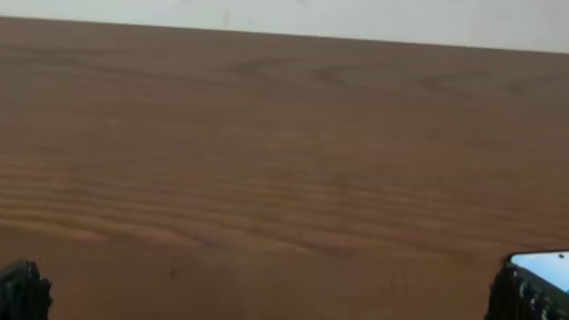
distance from camera to the point at (62, 214) (millimeters)? Number only.
336
How far away does the point at (146, 234) sit from the point where this was shot (millimeters)? Number only.
328
depth from camera for the point at (314, 203)
[millimeters] Number only.
366
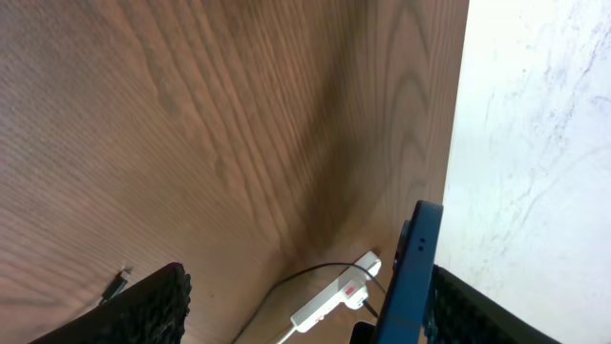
distance from camera to the point at (77, 205) (millimeters)? Number only.
239
How far away does the point at (143, 194) sit from the point where this was shot (millimeters)? Number only.
265
depth from camera for the point at (71, 20)
[millimeters] Number only.
176
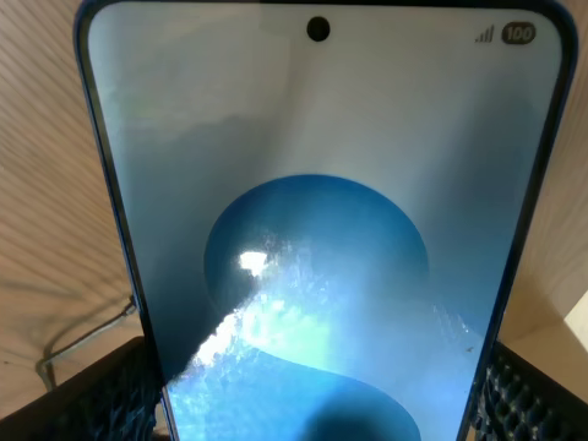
distance from camera to the point at (477, 366) (millimeters)? Number only.
83
How far away does the point at (554, 186) sit from the point where this was shot (millimeters)? Number only.
338
depth from camera for the point at (464, 239)
[millimeters] Number only.
72
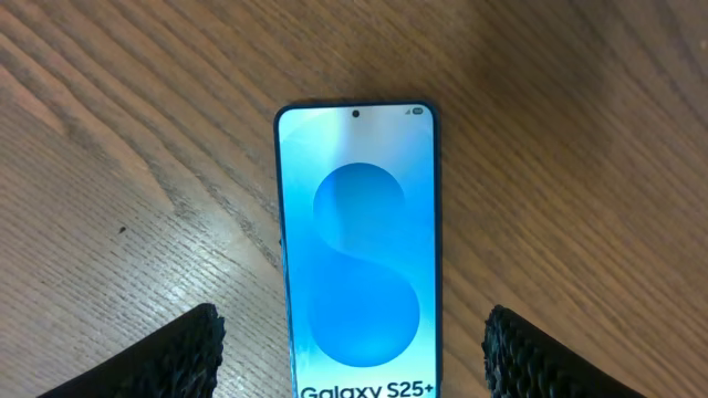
distance from camera to the point at (539, 343) (millimeters)? Number only.
72
How far away does the point at (480, 32) sit from the point where this was shot (millimeters)? Number only.
171
depth from camera for the point at (62, 322)
[millimeters] Number only.
178
